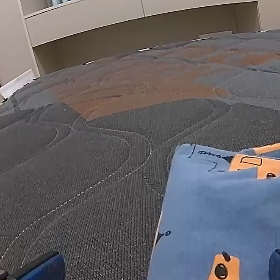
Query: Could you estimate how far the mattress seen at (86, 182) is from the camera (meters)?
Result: 0.326 meters or so.
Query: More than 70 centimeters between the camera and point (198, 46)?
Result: Yes
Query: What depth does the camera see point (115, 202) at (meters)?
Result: Roughly 0.276 meters from the viewpoint.
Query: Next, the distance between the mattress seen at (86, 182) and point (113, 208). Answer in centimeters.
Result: Roughly 6.8 centimeters.
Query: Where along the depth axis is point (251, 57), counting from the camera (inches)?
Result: That's 29.9 inches.
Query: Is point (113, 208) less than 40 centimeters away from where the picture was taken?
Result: Yes
